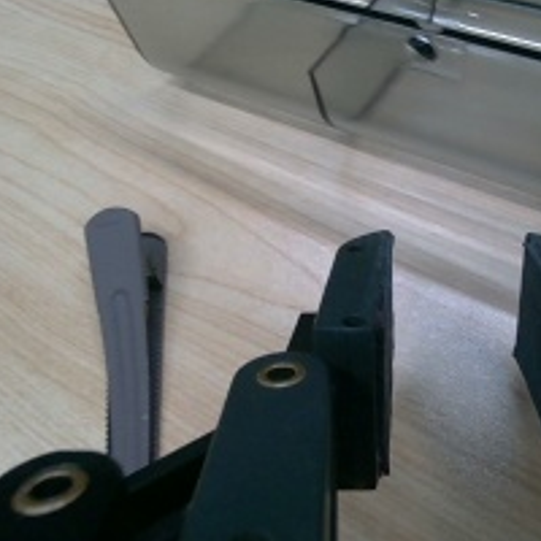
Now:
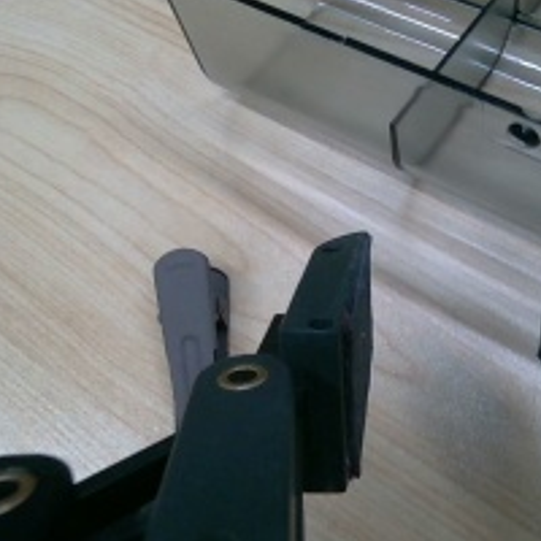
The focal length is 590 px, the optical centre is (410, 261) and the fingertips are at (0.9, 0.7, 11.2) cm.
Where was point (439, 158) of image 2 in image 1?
[375, 114]
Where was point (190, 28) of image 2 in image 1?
[123, 10]
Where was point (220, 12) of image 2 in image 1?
out of view
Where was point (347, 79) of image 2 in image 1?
[278, 45]
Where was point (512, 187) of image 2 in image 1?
[443, 134]
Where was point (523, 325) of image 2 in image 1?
[454, 260]
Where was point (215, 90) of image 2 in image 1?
[160, 79]
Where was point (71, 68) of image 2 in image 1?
[24, 73]
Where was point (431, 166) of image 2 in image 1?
[365, 121]
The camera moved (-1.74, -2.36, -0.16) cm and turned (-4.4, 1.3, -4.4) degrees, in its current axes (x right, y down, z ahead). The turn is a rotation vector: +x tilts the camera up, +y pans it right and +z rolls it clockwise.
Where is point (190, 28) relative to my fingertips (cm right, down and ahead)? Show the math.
In image 1: (123, 10)
Lens distortion: small
With the camera's turn undone = (123, 10) rotated by (4.4, -1.3, 4.4) degrees = (118, -72)
Disparity in y = -72 − 28 = -100 px
Pixels from centre = -72 − 261 = -333 px
Depth = (focal length × move down − pixels from centre × move ahead) ÷ disparity = (590 × (-2.36) − (-333) × (-0.16)) ÷ (-100) = (-1392.4 − 53.28) ÷ (-100) = -1445.68 ÷ (-100) = 14.5 cm
Right of the camera = (x − centre x) × depth ÷ focal length = (190 − 410) × 14.5 ÷ 590 = -5.4 cm
Down from the camera = (y − centre y) × depth ÷ focal length = (28 − 261) × 14.5 ÷ 590 = -5.7 cm
Offset = (right, down, depth) − fingertips = (-5.4, -5.7, 14.5) − (0.9, 0.7, 11.2) = (-6.3, -6.4, 3.3) cm
Between the fingers? no
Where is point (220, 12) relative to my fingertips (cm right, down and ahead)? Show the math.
In image 1: out of view, so can't triangulate
Depth by eye ≈ 12.6 cm
Right of the camera = (x − centre x) × depth ÷ focal length = (220 − 410) × 12.6 ÷ 590 = -4.1 cm
Down from the camera = (y − centre y) × depth ÷ focal length = (12 − 261) × 12.6 ÷ 590 = -5.3 cm
Offset = (right, down, depth) − fingertips = (-4.1, -5.3, 12.6) − (0.9, 0.7, 11.2) = (-5.0, -6.0, 1.4) cm
Between the fingers? no
